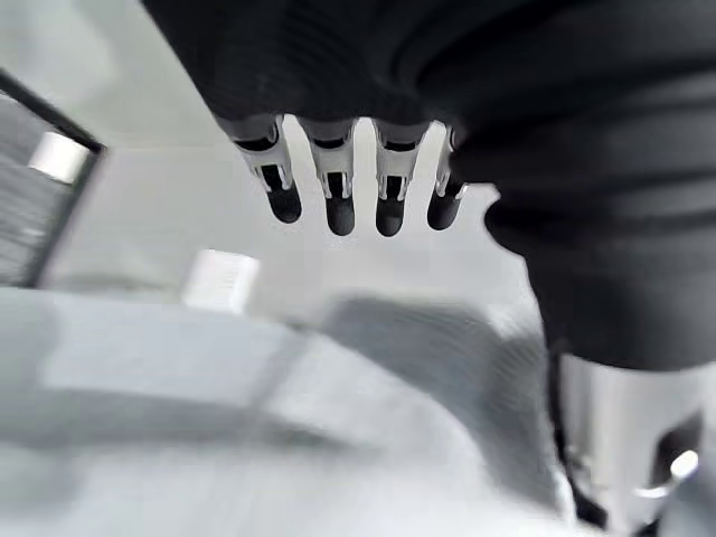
| pixel (x=389, y=49) z-depth (cm) | 6 |
| depth reading for pixel (x=619, y=157) (cm) | 6 |
| pixel (x=553, y=472) camera depth (cm) | 11 |
